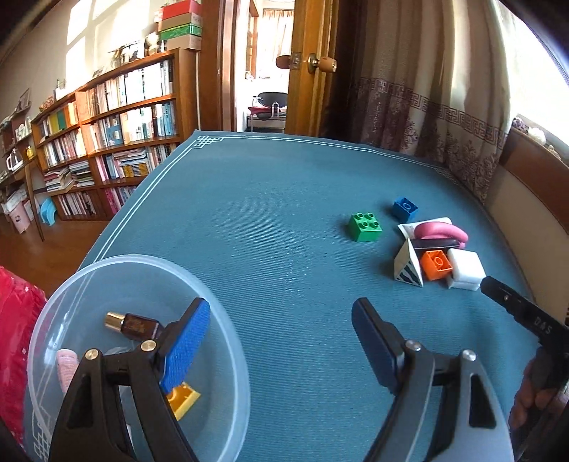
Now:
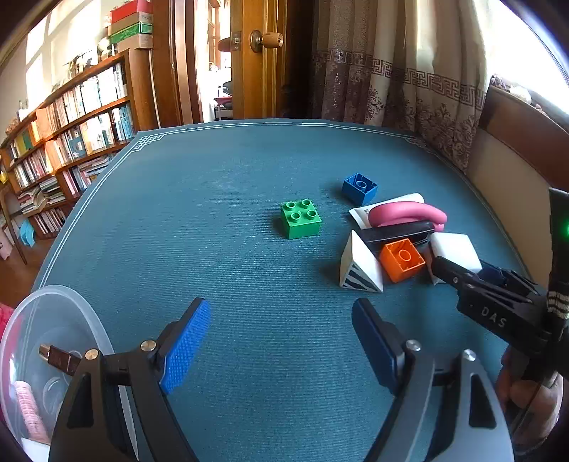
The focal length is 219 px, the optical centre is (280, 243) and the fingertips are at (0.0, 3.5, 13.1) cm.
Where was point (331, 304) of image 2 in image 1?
[390, 292]
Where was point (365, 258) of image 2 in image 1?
[415, 259]
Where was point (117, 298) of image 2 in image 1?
[210, 274]
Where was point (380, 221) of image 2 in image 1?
[423, 235]
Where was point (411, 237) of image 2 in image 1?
[443, 249]
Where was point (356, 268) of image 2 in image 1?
[410, 265]
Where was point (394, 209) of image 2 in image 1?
[433, 226]
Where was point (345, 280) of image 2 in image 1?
[399, 274]
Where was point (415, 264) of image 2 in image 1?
[445, 268]
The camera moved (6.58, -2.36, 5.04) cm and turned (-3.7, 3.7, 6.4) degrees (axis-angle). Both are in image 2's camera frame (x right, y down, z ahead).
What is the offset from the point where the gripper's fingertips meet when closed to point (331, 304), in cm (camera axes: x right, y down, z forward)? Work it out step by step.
Same point in image 1: (390, 292)
Lens distortion: too large to triangulate
Estimated depth ≈ 16.5 cm
Right of the camera ≈ 4.0 cm
Down from the camera ≈ 4.8 cm
From the fingertips = (right, down, depth) - fingertips = (4.0, 4.8, 16.5) - (0.0, 3.5, 13.1) = (4.0, 1.3, 3.4) cm
Between the fingers? no
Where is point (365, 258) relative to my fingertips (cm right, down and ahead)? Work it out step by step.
Same point in image 1: (415, 259)
Lens distortion: too large to triangulate
Estimated depth ≈ 16.3 cm
Right of the camera ≈ 6.7 cm
Down from the camera ≈ 1.2 cm
From the fingertips = (right, down, depth) - fingertips = (6.7, 1.2, 16.3) - (0.0, 3.5, 13.1) = (6.7, -2.3, 3.2) cm
Between the fingers? no
